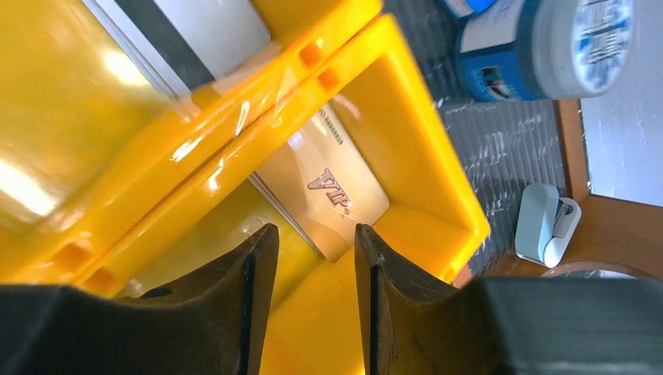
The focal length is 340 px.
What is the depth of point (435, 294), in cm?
7.2
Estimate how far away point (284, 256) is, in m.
0.20
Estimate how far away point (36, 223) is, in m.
0.14
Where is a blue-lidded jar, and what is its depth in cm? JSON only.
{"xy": [542, 48], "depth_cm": 17.2}
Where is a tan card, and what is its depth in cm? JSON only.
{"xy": [316, 181], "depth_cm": 19.2}
